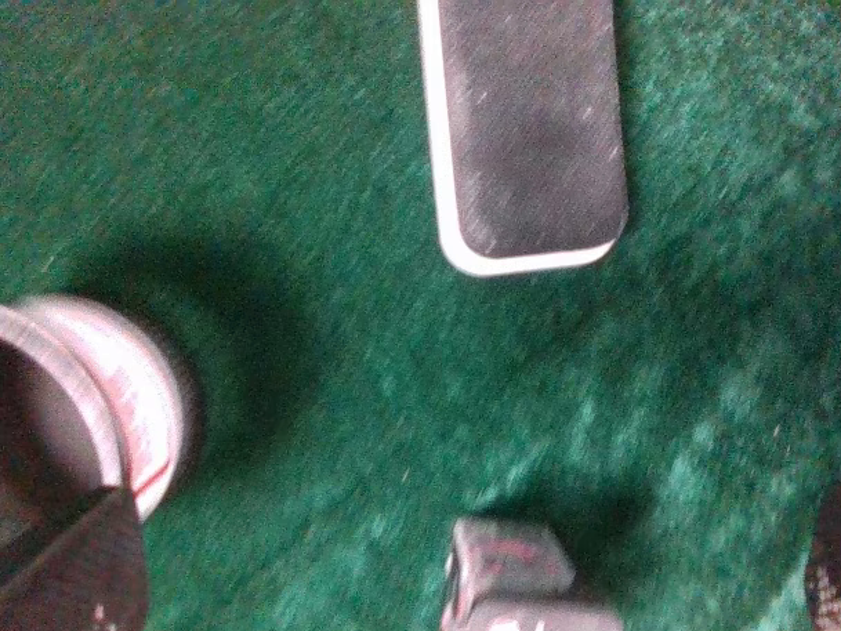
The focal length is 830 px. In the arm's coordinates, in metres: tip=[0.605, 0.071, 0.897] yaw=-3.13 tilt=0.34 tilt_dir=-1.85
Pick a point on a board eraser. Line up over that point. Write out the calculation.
Board eraser: pixel (519, 75)
Going straight down, the gripper lands at: (408, 381)
Offset right in the image: about 0.034 m
Offset up in the image: about 0.100 m
Image right, in the arm's axes = (cos(yaw), sin(yaw)) = (cos(-3.13), sin(-3.13)) = (-1.000, -0.012)
Image up, in the arm's axes = (-sin(yaw), cos(yaw)) = (0.012, -1.000)
Move = offset right * image right + offset up * image up = 0.034 * (-1.000, -0.012) + 0.100 * (0.012, -1.000) = (-0.033, -0.100) m
Target = tip + move = (0.605, 0.071) + (-0.033, -0.100) = (0.572, -0.029) m
Length of the move = sqrt((-0.033)^2 + (-0.100)^2) = 0.105 m
Lined up to begin with (within 0.02 m)? 0.105 >= 0.02, so no
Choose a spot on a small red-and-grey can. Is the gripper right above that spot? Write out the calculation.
Small red-and-grey can: pixel (100, 410)
Going straight down, the gripper lands at: (408, 381)
Offset right in the image: about -0.078 m
Offset up in the image: about 0.007 m (as if seen from straight overhead; perspective puts the point's pixel below the landing spot)
Image right, in the arm's axes = (cos(yaw), sin(yaw)) = (cos(-3.13), sin(-3.13)) = (-1.000, -0.012)
Image up, in the arm's axes = (-sin(yaw), cos(yaw)) = (0.012, -1.000)
Move = offset right * image right + offset up * image up = -0.078 * (-1.000, -0.012) + 0.007 * (0.012, -1.000) = (0.078, -0.006) m
Target = tip + move = (0.605, 0.071) + (0.078, -0.006) = (0.683, 0.065) m
Length of the move = sqrt(0.078^2 + (-0.006)^2) = 0.078 m
Lined up (within 0.02 m)? 0.078 >= 0.02, so no
